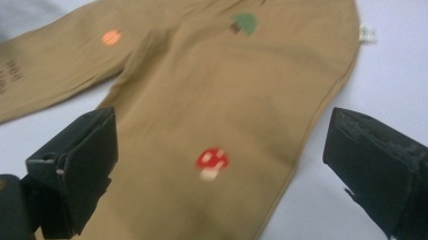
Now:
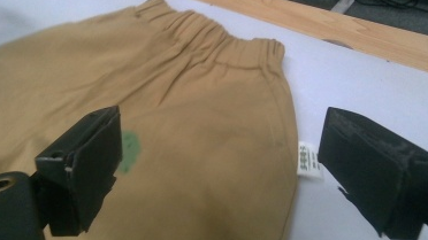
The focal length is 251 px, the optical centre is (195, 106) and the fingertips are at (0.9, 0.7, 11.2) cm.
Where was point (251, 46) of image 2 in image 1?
out of view
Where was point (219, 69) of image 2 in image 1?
out of view
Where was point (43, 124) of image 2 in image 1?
[180, 19]
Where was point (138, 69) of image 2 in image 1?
out of view
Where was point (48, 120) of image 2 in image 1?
[183, 18]
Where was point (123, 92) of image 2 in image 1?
[232, 2]
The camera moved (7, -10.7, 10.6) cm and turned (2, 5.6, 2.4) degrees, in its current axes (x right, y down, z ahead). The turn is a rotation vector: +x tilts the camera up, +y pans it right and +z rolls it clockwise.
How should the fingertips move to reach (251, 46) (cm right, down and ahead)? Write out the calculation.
In image 1: out of view, so can't triangulate
Depth ~ 22.8 cm
Right of the camera = (x - centre x) * depth / focal length = (251 - 195) * 22.8 / 251 = 5.1 cm
Down from the camera = (y - centre y) * depth / focal length = (46 - 106) * 22.8 / 251 = -5.5 cm
From the fingertips = (right, down, depth) - fingertips = (5.1, -5.5, 22.8) - (0.9, 0.7, 11.2) = (4.2, -6.2, 11.6) cm
Would the fingertips close on that exact spot? no
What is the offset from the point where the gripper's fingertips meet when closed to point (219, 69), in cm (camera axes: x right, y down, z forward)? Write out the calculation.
In image 1: out of view, so can't triangulate
Depth ~ 22.3 cm
Right of the camera = (x - centre x) * depth / focal length = (219 - 195) * 22.3 / 251 = 2.1 cm
Down from the camera = (y - centre y) * depth / focal length = (69 - 106) * 22.3 / 251 = -3.3 cm
From the fingertips = (right, down, depth) - fingertips = (2.1, -3.3, 22.3) - (0.9, 0.7, 11.2) = (1.2, -4.0, 11.1) cm
Would the fingertips close on that exact spot? no
